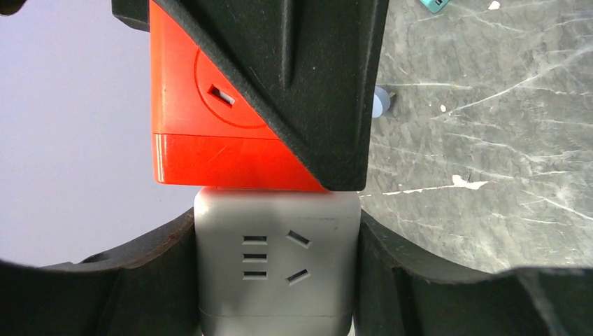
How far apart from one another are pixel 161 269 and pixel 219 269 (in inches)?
0.89

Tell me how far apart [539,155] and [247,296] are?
28.4 cm

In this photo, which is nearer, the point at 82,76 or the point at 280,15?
the point at 280,15

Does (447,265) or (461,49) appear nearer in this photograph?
(447,265)

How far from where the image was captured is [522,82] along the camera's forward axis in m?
0.27

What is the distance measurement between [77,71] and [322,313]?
0.69 meters

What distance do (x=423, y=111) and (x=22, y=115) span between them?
64.5 centimetres

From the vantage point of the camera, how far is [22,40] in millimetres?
535

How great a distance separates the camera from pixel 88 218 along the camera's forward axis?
1.844 ft

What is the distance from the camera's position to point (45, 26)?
56.1cm

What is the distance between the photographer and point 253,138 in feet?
0.31

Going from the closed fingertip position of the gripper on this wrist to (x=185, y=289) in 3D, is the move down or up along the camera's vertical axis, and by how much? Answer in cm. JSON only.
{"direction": "down", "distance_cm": 2.3}

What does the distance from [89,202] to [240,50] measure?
62.5 cm

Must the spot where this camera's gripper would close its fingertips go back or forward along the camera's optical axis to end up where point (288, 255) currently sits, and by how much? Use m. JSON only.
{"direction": "back", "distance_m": 0.048}

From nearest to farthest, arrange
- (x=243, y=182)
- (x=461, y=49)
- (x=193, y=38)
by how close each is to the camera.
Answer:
(x=193, y=38) → (x=243, y=182) → (x=461, y=49)

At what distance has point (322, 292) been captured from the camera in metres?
0.10

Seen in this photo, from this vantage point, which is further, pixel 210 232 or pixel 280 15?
pixel 210 232

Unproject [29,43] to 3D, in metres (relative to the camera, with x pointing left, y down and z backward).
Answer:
(0.482, -0.228, -0.540)

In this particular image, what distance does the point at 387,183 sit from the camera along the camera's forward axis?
1.209 ft

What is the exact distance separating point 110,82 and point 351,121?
695mm

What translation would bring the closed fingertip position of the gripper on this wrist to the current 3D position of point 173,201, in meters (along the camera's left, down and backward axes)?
(0.269, 0.055, -0.530)

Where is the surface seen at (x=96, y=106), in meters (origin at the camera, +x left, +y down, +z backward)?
(0.400, -0.128, -0.601)

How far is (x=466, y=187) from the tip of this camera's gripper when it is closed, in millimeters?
235

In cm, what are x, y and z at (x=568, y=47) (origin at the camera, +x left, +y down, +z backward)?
(-23.0, -10.3, -25.2)

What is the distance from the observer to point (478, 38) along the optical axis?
304mm

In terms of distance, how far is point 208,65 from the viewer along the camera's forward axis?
89mm

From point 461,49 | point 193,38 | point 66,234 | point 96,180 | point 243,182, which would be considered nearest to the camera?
point 193,38
